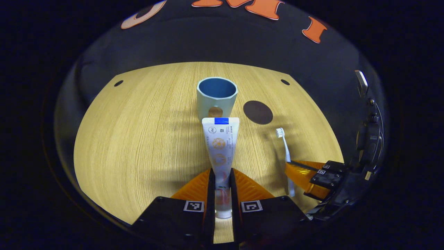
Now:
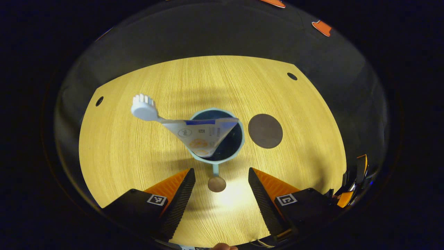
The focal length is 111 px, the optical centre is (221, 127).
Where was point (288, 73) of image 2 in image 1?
[281, 80]
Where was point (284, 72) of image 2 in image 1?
[278, 78]
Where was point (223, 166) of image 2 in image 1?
hidden
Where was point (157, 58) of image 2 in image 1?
[176, 57]
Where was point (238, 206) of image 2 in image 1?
hidden
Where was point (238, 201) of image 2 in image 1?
hidden
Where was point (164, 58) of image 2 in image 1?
[182, 58]
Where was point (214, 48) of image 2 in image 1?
[222, 56]
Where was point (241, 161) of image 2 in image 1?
hidden
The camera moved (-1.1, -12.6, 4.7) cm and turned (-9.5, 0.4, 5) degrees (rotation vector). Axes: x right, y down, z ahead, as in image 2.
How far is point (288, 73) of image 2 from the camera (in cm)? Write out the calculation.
Match in image 1: (281, 80)
Lens distortion: too large to triangulate
Depth ≈ 41.3 cm
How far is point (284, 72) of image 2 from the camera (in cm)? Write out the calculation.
Match in image 1: (278, 78)
Lens distortion: too large to triangulate
Depth ≈ 41.0 cm
